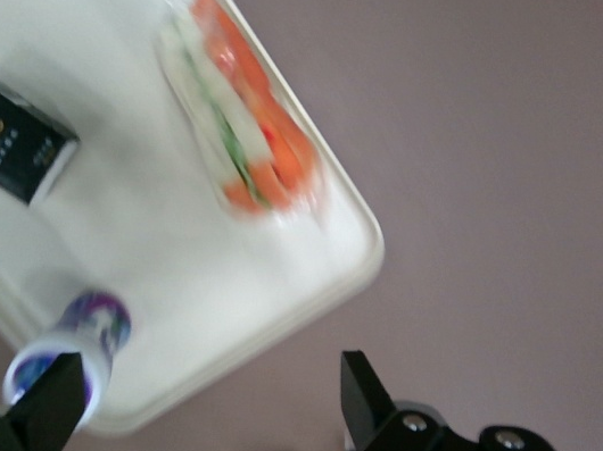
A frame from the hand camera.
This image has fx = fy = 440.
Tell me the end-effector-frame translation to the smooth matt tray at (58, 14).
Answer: 112 mm left / 161 mm up / 151 mm forward.
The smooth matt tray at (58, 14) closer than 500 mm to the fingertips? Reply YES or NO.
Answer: YES.
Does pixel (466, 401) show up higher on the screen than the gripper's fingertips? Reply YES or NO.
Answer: NO.
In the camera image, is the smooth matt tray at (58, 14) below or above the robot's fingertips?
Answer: Above.
